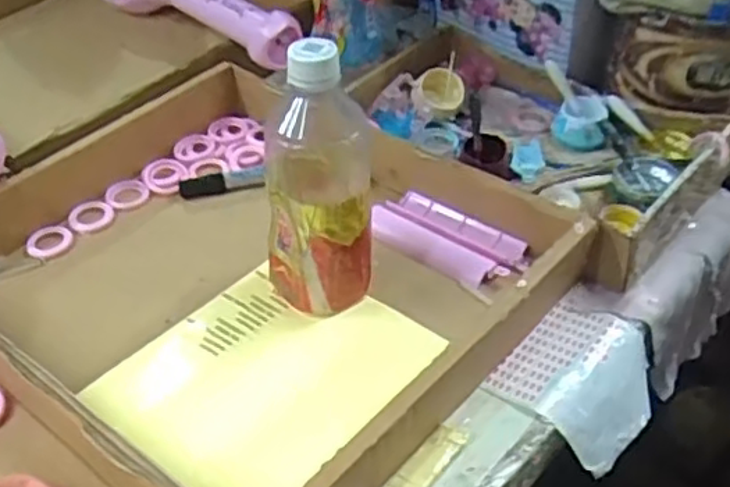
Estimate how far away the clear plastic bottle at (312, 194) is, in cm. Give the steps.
Opposite edges: (315, 36), (321, 318)
True size: about 18.7 cm
Apparent size = sqrt((321 - 315)^2 + (318 - 36)^2) = 282 px
Focal length: about 790 px
Depth = focal length * true size / apparent size = 790 * 18.7 / 282 = 52.4 cm
